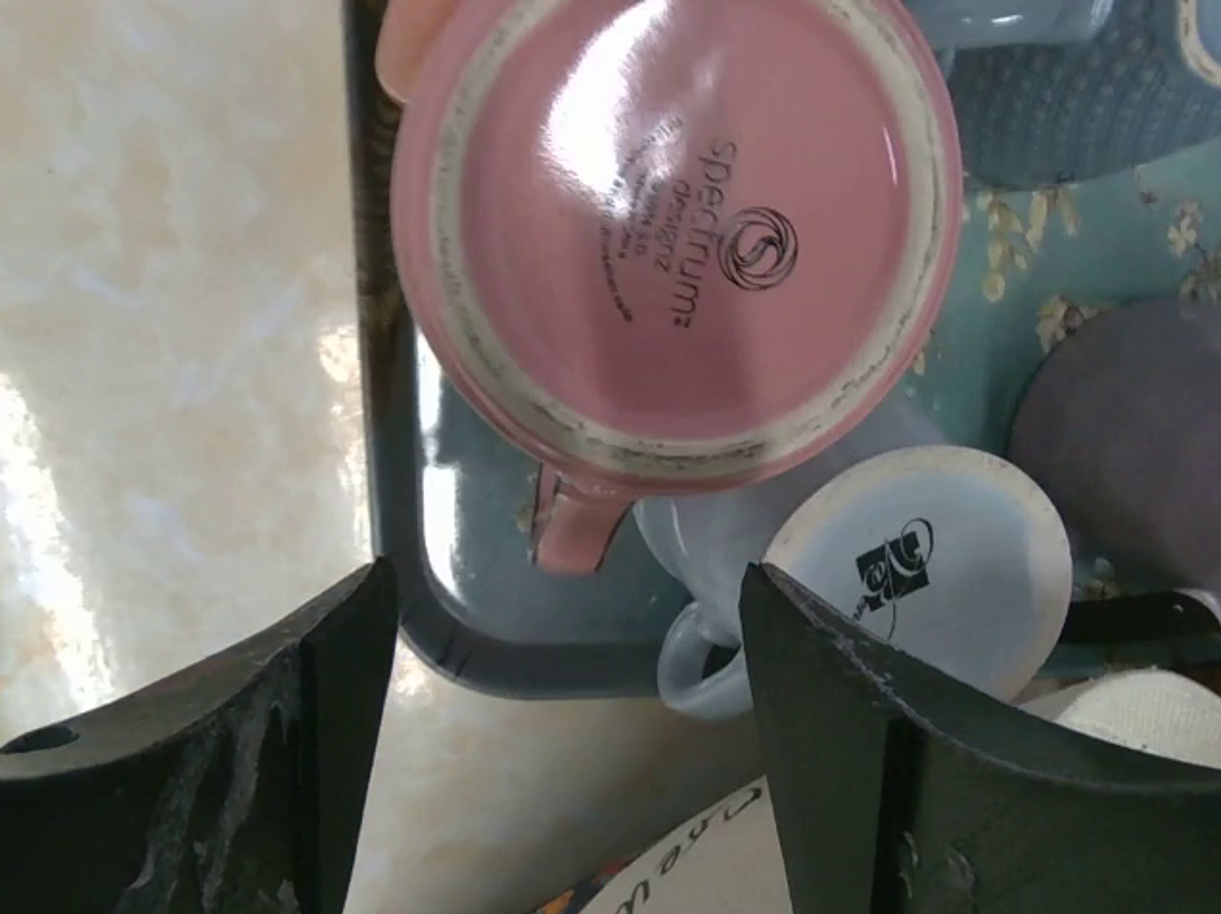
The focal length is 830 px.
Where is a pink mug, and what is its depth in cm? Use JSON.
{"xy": [677, 171], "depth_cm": 12.0}
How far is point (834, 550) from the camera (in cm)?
16.3
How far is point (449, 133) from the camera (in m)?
0.11
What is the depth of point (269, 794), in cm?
8.7
